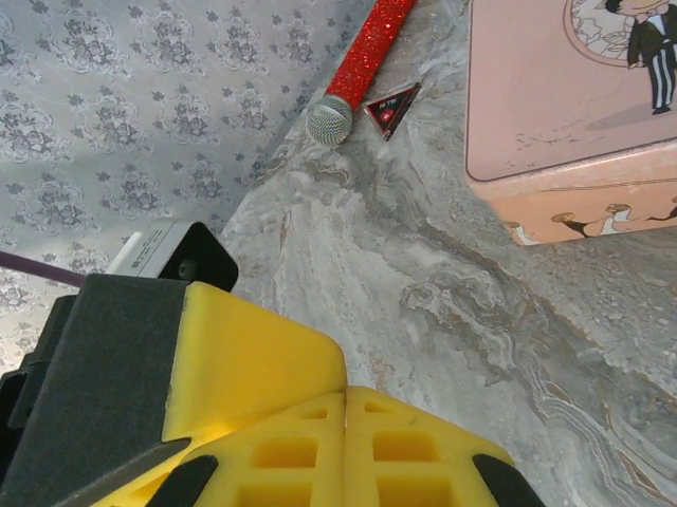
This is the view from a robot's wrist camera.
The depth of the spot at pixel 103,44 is 442 millimetres.
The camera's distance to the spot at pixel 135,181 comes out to 514 millimetres.
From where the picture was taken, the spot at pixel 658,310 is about 230 millimetres away.
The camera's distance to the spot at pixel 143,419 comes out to 73 millimetres.
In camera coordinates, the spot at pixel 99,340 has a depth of 87 millimetres.
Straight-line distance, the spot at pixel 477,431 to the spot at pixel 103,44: 516 millimetres.
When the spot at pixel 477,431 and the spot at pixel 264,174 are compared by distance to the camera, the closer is the spot at pixel 477,431.
